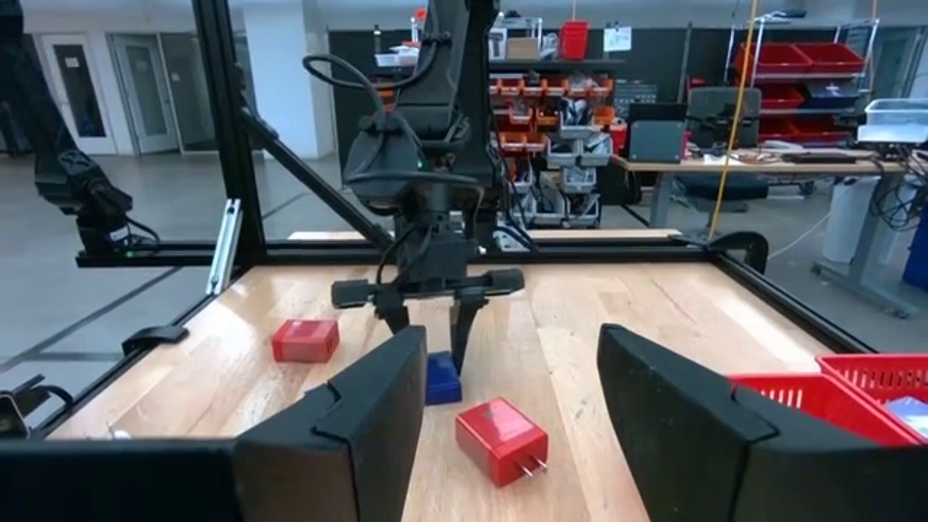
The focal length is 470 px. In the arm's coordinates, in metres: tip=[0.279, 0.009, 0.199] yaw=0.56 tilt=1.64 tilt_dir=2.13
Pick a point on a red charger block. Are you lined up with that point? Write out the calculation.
Red charger block: at (500, 440)
Going straight down, the gripper lands: below the image
Error right in the image ≈ 0.011 m
Error up in the image ≈ 0.184 m
Image right, in the arm's axes = (cos(yaw), sin(yaw)) = (cos(0.56), sin(0.56)) = (0.847, 0.531)
Image up, in the arm's axes = (-sin(yaw), cos(yaw)) = (-0.531, 0.847)
Move = error right × image right + error up × image up = 0.011 × (0.847, 0.531) + 0.184 × (-0.531, 0.847) = (-0.088, 0.162) m
New position = tip + move = (0.279, 0.009) + (-0.088, 0.162) = (0.191, 0.171) m
Length of the move = √((-0.088)² + 0.162²) = 0.184 m
Lined up (within 0.02 m)? 0.184 ≥ 0.02, so no
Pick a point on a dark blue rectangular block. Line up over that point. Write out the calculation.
Dark blue rectangular block: at (442, 389)
Going straight down, the gripper lands: below the image
Error right in the image ≈ -0.034 m
Error up in the image ≈ 0.270 m
Image right, in the arm's axes = (cos(yaw), sin(yaw)) = (cos(0.56), sin(0.56)) = (0.847, 0.531)
Image up, in the arm's axes = (-sin(yaw), cos(yaw)) = (-0.531, 0.847)
Move = error right × image right + error up × image up = -0.034 × (0.847, 0.531) + 0.270 × (-0.531, 0.847) = (-0.172, 0.211) m
New position = tip + move = (0.279, 0.009) + (-0.172, 0.211) = (0.107, 0.220) m
Length of the move = √((-0.172)² + 0.211²) = 0.272 m
Already lined up (within 0.02 m)? 0.272 ≥ 0.02, so no
